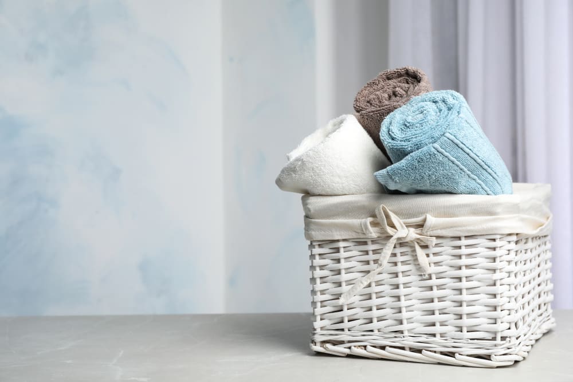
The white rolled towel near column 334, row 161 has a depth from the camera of 47.1 inches.
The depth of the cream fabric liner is 45.9 inches.
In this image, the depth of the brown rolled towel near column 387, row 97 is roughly 50.5 inches.
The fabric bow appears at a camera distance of 46.3 inches.
